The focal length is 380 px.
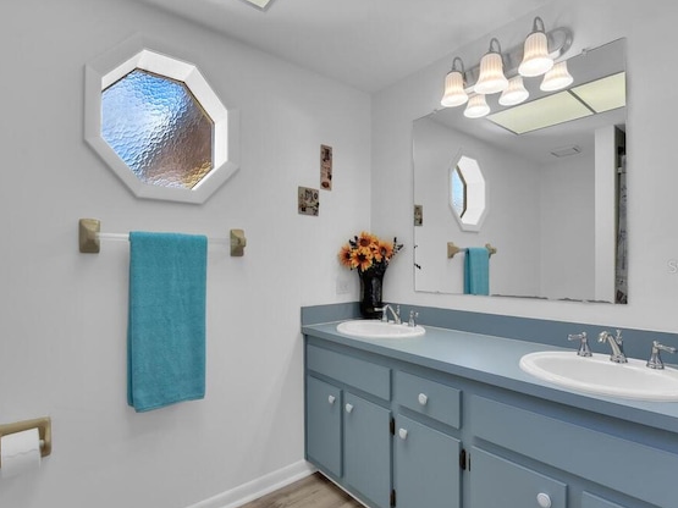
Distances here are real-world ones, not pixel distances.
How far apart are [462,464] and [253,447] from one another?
1.14 meters

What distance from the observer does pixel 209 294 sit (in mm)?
1863

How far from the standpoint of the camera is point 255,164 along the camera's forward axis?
80.7 inches

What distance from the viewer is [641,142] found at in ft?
4.66

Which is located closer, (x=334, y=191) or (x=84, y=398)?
(x=84, y=398)

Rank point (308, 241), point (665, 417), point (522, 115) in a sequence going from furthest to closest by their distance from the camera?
point (308, 241) > point (522, 115) > point (665, 417)

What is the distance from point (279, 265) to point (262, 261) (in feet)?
0.35

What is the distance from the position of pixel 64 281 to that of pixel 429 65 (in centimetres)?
213

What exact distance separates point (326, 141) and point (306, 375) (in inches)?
56.1

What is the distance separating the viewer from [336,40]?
2014 mm

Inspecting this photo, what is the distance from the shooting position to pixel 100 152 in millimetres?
1583

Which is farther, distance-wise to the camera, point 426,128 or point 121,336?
point 426,128

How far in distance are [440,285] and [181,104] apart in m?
1.66

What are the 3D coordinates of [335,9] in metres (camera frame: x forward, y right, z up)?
(1.77, -0.01, 1.12)

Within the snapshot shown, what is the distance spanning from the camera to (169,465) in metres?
1.73

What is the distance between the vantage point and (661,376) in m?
1.19

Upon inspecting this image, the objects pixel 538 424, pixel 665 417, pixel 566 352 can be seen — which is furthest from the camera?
pixel 566 352

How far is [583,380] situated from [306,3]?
1.94 m

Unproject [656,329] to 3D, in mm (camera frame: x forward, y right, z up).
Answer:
(1365, 1182, -281)

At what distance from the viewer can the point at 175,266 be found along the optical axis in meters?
1.69

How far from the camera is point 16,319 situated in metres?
1.42

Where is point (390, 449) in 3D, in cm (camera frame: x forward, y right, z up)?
(166, 23, -88)

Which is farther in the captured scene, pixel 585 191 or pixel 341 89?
pixel 341 89
